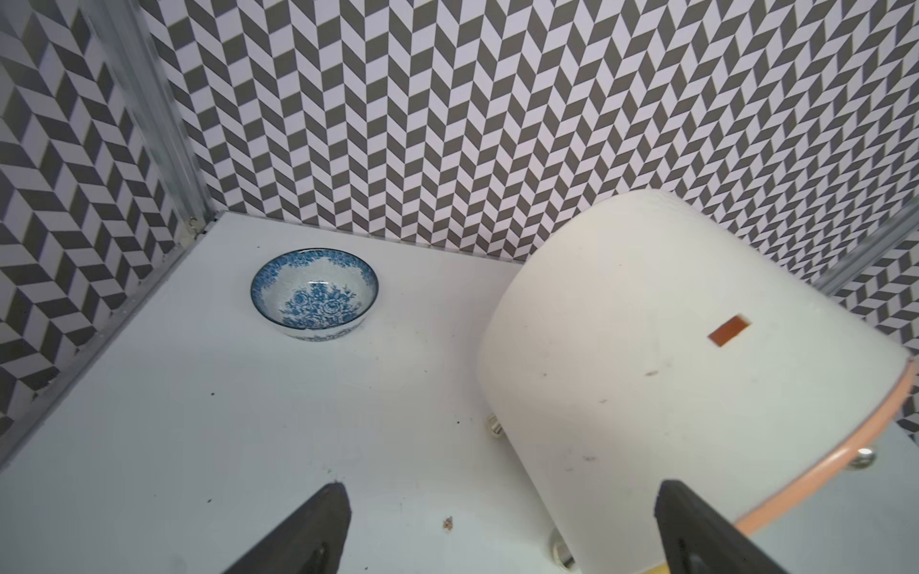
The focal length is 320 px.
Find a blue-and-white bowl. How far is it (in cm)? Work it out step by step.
Position in the image: (314, 288)
Edge pixels: (314, 248), (314, 340)
Size in pixels = 340 - 248 = 92 px
True size: about 10.8 cm
Depth = focal length * true size / size in pixels = 320 * 10.8 / 92 = 37.6 cm
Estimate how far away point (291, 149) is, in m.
0.45
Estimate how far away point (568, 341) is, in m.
0.18
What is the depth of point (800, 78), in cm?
42.9
